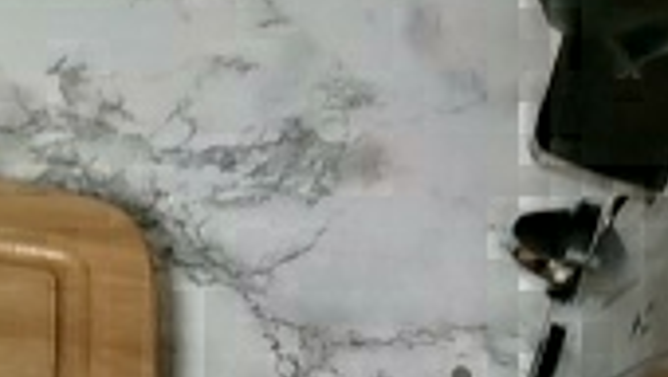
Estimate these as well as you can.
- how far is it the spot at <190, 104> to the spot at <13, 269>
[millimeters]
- Roughly 75 millimeters
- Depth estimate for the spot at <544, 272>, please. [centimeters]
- Roughly 30.4 centimeters
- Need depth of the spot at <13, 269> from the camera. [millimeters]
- Roughly 340 millimeters
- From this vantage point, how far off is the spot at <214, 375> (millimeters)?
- Roughly 350 millimeters
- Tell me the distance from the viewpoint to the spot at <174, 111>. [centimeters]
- Roughly 37.8 centimeters
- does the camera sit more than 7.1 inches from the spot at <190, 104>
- Yes
